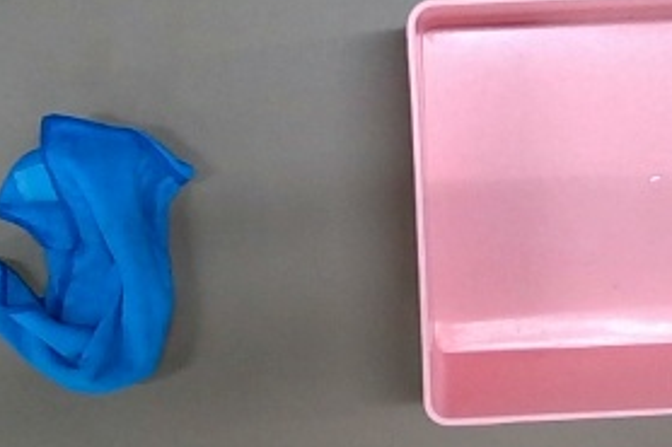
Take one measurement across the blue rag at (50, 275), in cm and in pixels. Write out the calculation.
Physical size ≈ 16.6 cm
Edges: (37, 368), (73, 119)
Size in pixels = √((73 − 37)² + (368 − 119)²) = 252 px
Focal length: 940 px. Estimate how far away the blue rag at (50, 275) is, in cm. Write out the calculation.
Depth = focal length × physical size / size in pixels = 940 × 16.6 / 252 = 61.9 cm
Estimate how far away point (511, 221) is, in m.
0.616
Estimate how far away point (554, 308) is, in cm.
62.6
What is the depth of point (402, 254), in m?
0.624
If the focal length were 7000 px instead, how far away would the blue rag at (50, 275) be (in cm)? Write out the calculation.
Depth = focal length × physical size / size in pixels = 7000 × 16.6 / 252 = 461.1 cm
